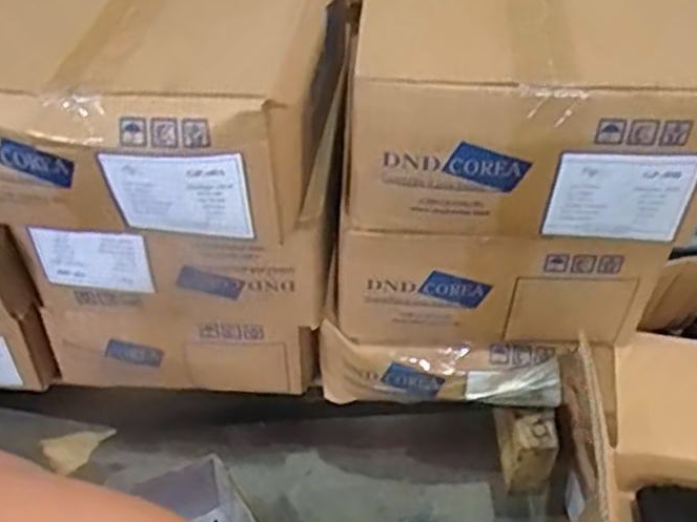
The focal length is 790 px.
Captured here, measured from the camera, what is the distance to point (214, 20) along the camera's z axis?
2.009 ft

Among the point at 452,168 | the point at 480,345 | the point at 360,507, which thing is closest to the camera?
the point at 452,168

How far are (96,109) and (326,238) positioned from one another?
209 millimetres

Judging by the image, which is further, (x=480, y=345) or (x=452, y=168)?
(x=480, y=345)

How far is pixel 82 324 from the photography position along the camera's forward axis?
2.550 feet

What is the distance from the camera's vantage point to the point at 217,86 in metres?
0.54

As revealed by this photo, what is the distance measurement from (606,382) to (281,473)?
0.42m

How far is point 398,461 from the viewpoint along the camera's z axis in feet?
3.17

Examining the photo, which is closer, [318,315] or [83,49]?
[83,49]

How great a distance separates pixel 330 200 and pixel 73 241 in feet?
0.74

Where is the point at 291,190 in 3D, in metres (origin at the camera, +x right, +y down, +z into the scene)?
(-0.043, -0.051, 0.610)

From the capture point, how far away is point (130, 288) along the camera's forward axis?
728 mm

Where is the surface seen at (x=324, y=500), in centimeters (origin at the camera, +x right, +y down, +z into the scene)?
(-2.9, 28.8, 91.2)

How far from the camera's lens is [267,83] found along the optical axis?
1.801 ft

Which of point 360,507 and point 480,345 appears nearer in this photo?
point 480,345

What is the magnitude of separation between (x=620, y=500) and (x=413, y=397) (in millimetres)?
216

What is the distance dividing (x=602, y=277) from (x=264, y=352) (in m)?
0.33

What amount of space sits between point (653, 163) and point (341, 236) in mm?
244

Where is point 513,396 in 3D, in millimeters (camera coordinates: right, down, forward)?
(166, 138, 783)

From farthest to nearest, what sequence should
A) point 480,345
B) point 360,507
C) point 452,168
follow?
1. point 360,507
2. point 480,345
3. point 452,168

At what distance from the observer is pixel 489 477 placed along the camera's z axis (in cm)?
94.6

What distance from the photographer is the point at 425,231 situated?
0.65 metres

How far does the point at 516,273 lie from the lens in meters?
0.67
